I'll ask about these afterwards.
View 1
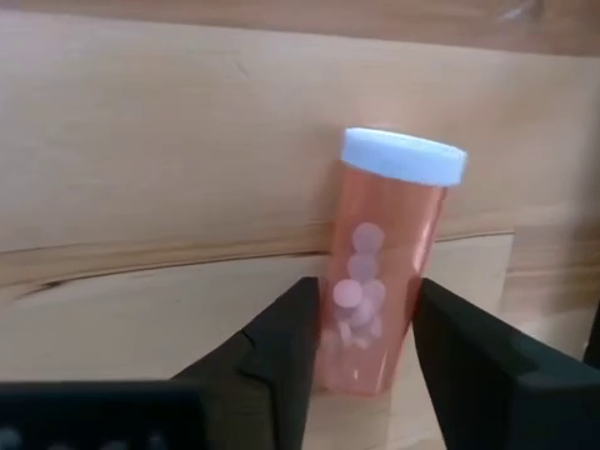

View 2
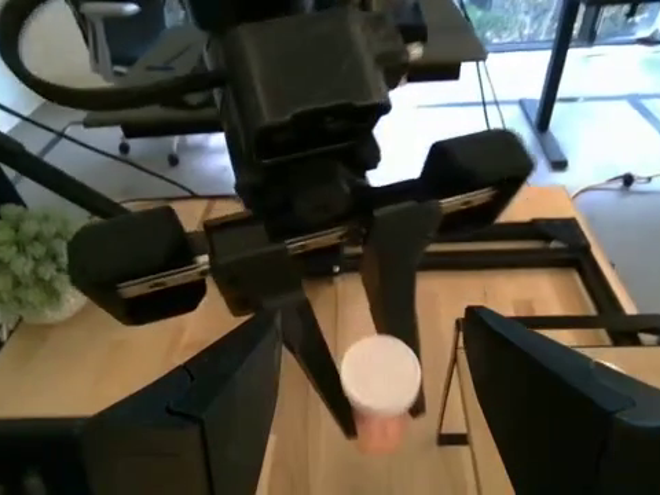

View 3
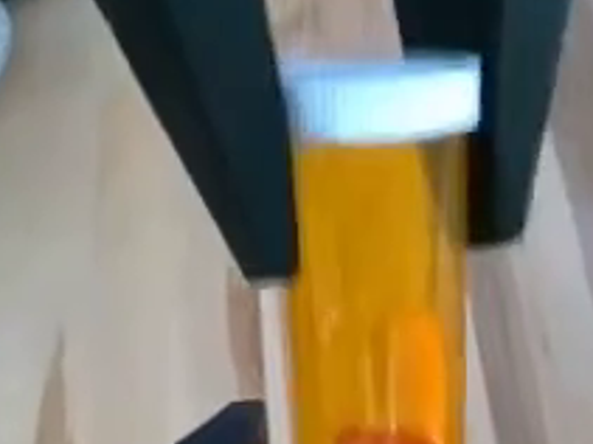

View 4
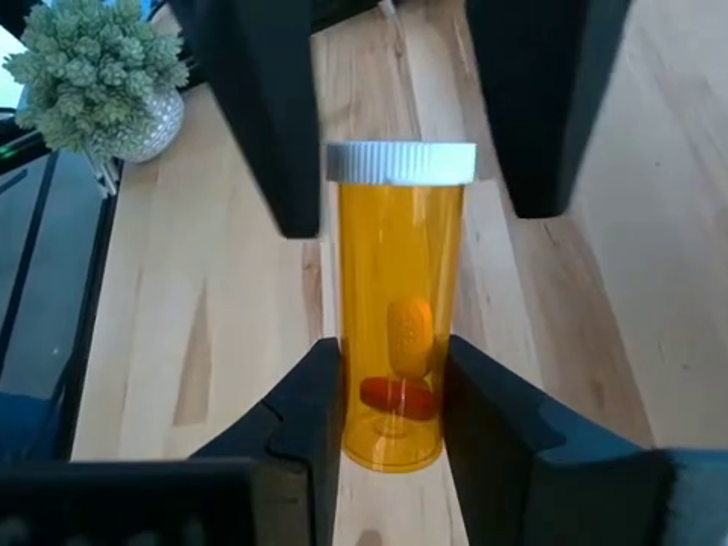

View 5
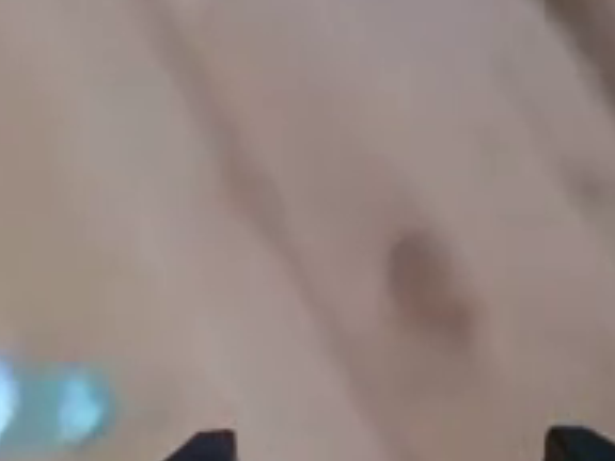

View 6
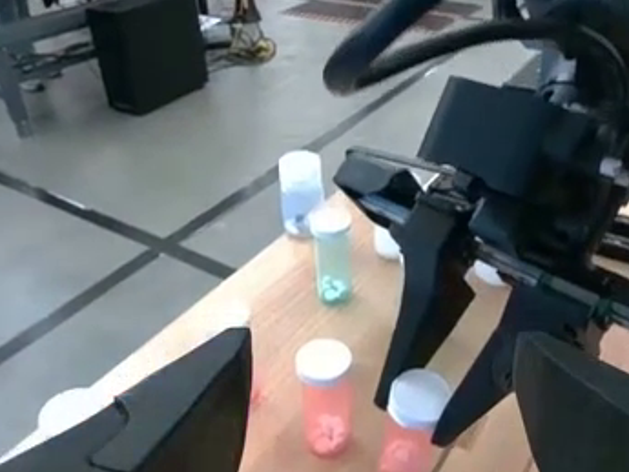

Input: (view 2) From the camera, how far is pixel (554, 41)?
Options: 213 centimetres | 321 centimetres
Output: 213 centimetres
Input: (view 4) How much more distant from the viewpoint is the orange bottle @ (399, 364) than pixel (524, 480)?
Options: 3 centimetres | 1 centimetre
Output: 3 centimetres
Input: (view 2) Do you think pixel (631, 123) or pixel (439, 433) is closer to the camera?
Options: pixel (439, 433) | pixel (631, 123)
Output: pixel (439, 433)
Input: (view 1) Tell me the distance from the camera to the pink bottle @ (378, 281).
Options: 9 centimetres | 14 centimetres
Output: 9 centimetres
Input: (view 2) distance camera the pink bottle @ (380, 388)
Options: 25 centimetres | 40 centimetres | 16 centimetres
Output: 16 centimetres
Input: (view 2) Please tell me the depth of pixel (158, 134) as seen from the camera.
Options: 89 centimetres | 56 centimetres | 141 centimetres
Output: 89 centimetres
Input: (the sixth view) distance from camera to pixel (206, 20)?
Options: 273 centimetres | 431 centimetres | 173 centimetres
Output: 431 centimetres
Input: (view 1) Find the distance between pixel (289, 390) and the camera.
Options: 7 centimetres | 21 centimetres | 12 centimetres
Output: 7 centimetres
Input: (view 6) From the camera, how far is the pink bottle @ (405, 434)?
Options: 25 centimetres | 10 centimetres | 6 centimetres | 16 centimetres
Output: 25 centimetres
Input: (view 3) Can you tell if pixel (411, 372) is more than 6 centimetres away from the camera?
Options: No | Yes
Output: Yes
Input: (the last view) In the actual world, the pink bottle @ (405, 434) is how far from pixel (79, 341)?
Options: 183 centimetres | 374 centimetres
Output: 183 centimetres
